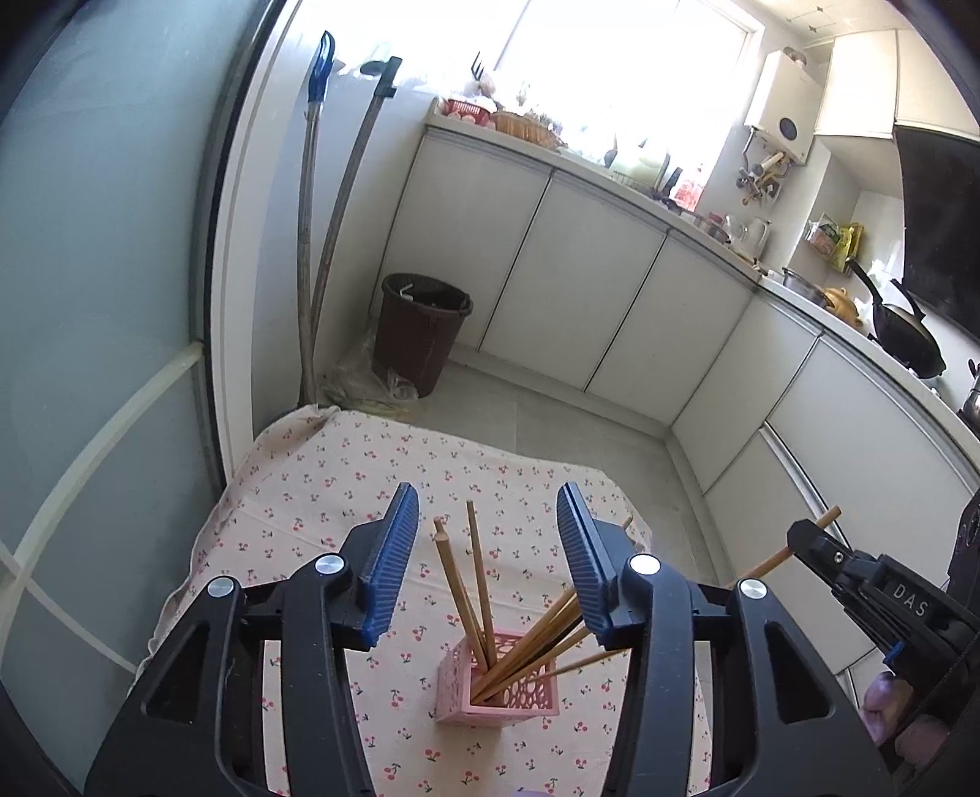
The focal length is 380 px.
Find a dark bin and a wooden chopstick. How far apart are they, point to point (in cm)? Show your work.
Dark bin: at (423, 314), depth ≈ 91.5 cm
Wooden chopstick: at (464, 607), depth ≈ 21.8 cm
Difference in the image plane ≈ 37.8 cm
Depth difference = 91.5 - 21.8 = 69.7 cm
Straight-line distance = √(difference in the image plane² + depth difference²) = √(37.8² + 69.7²) = 79.3 cm
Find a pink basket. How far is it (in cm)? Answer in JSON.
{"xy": [528, 698], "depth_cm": 24.8}
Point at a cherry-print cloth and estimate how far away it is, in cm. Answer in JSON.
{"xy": [324, 471], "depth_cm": 44.9}
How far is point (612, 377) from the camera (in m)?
1.296
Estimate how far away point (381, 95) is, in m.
0.381
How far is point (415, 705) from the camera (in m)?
0.259
